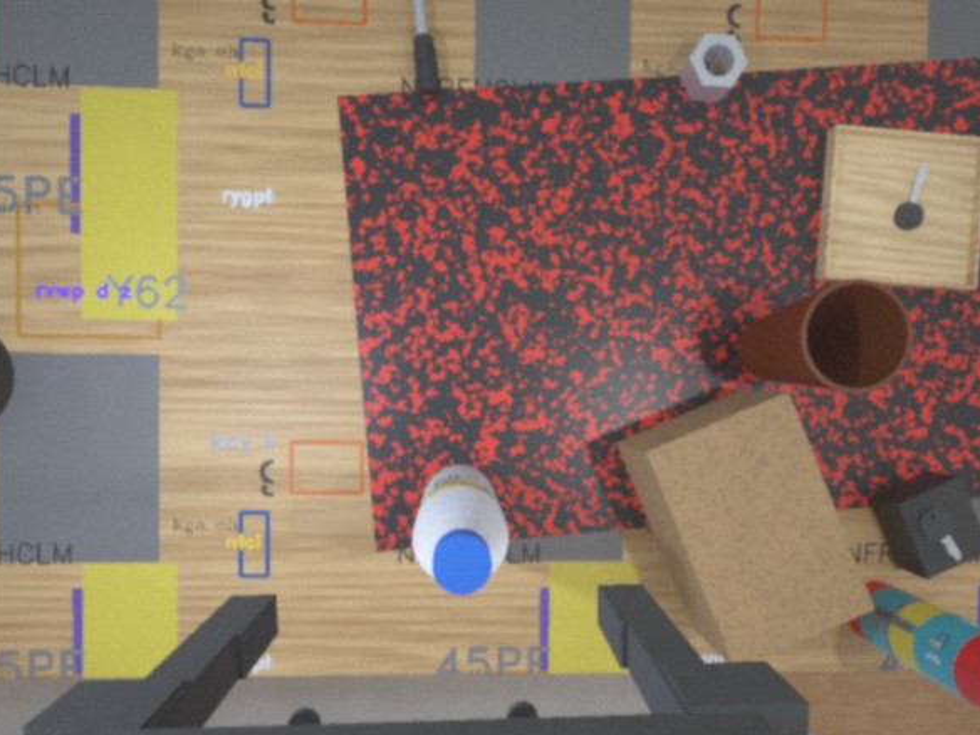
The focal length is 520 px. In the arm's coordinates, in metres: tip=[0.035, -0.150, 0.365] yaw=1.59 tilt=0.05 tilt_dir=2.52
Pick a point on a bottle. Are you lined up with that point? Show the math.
Bottle: at (460, 519)
Where the gripper would land: (448, 466)
Gap right in the image ≈ 0.008 m
Gap up in the image ≈ -0.010 m
Image right, in the arm's axes = (cos(yaw), sin(yaw)) = (cos(1.59), sin(1.59)) = (-0.019, 1.000)
Image up, in the arm's axes = (-sin(yaw), cos(yaw)) = (-1.000, -0.019)
Move = gap right × image right + gap up × image up = 0.008 × (-0.019, 1.000) + (-0.010) × (-1.000, -0.019) = (0.010, 0.008) m
Goal = tip + move = (0.035, -0.150) + (0.010, 0.008) = (0.045, -0.142) m
Distance to move = √(0.010² + 0.008²) = 0.013 m
Lined up (within 0.02 m)? 0.013 < 0.02, so yes
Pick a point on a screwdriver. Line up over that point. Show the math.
Screwdriver: at (425, 54)
Where the gripper would land: (448, 466)
Gap right in the image ≈ -0.010 m
Gap up in the image ≈ 0.310 m
Image right, in the arm's axes = (cos(yaw), sin(yaw)) = (cos(1.59), sin(1.59)) = (-0.019, 1.000)
Image up, in the arm's axes = (-sin(yaw), cos(yaw)) = (-1.000, -0.019)
Move = gap right × image right + gap up × image up = -0.010 × (-0.019, 1.000) + 0.310 × (-1.000, -0.019) = (-0.310, -0.016) m
Goal = tip + move = (0.035, -0.150) + (-0.310, -0.016) = (-0.275, -0.166) m
Distance to move = √((-0.310)² + (-0.016)²) = 0.310 m
Lined up before moving (within 0.02 m)? 0.310 ≥ 0.02, so no
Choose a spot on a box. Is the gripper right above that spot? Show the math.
Box: at (745, 524)
Where the gripper would land: (448, 466)
Gap right in the image ≈ 0.201 m
Gap up in the image ≈ -0.036 m
Image right, in the arm's axes = (cos(yaw), sin(yaw)) = (cos(1.59), sin(1.59)) = (-0.019, 1.000)
Image up, in the arm's axes = (-sin(yaw), cos(yaw)) = (-1.000, -0.019)
Move = gap right × image right + gap up × image up = 0.201 × (-0.019, 1.000) + (-0.036) × (-1.000, -0.019) = (0.032, 0.202) m
Goal = tip + move = (0.035, -0.150) + (0.032, 0.202) = (0.067, 0.052) m
Distance to move = √(0.032² + 0.202²) = 0.205 m
Lined up (within 0.02 m)? 0.205 ≥ 0.02, so no
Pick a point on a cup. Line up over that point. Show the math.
Cup: at (838, 338)
Where the gripper would land: (448, 466)
Gap right in the image ≈ 0.285 m
Gap up in the image ≈ 0.092 m
Image right, in the arm's axes = (cos(yaw), sin(yaw)) = (cos(1.59), sin(1.59)) = (-0.019, 1.000)
Image up, in the arm's axes = (-sin(yaw), cos(yaw)) = (-1.000, -0.019)
Move = gap right × image right + gap up × image up = 0.285 × (-0.019, 1.000) + 0.092 × (-1.000, -0.019) = (-0.097, 0.283) m
Goal = tip + move = (0.035, -0.150) + (-0.097, 0.283) = (-0.062, 0.133) m
Distance to move = √((-0.097)² + 0.283²) = 0.299 m
Lined up before moving (within 0.02 m)? 0.299 ≥ 0.02, so no
